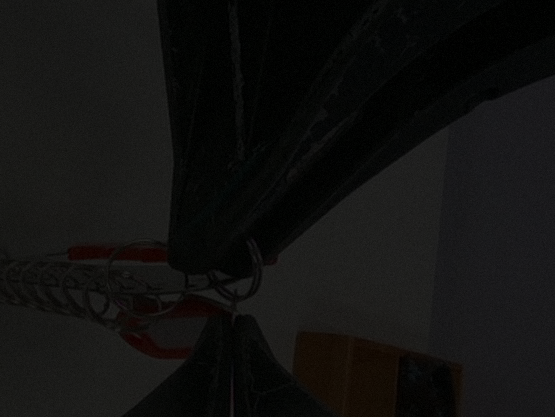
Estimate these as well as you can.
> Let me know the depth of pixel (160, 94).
34.1 cm
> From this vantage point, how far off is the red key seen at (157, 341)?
17.0 cm
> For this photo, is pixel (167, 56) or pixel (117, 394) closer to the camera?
pixel (167, 56)
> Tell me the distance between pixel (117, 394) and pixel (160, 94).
17.7 cm
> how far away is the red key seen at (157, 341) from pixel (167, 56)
8.4 cm
